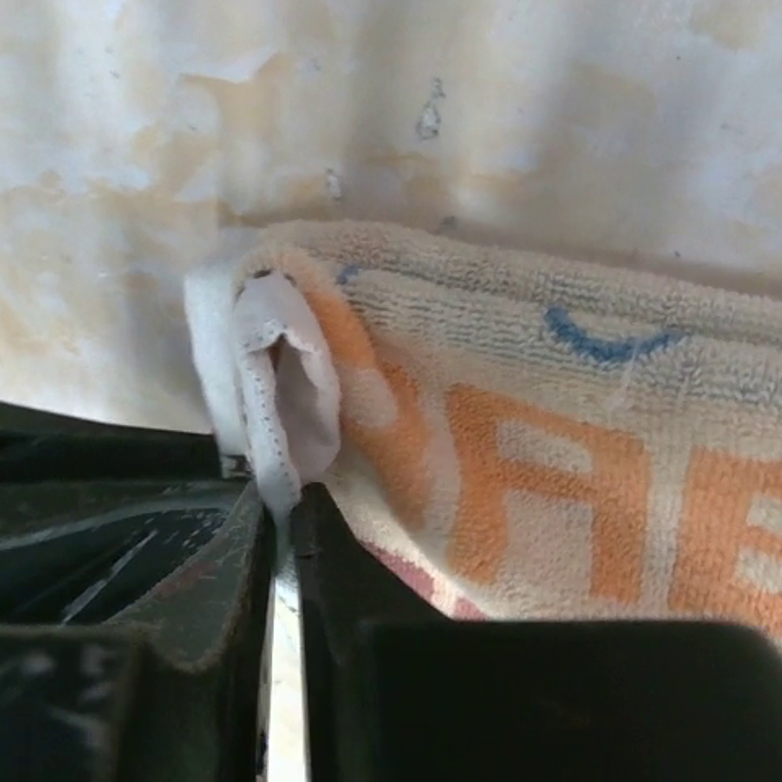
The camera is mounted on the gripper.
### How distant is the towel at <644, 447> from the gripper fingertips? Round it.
~3 inches.

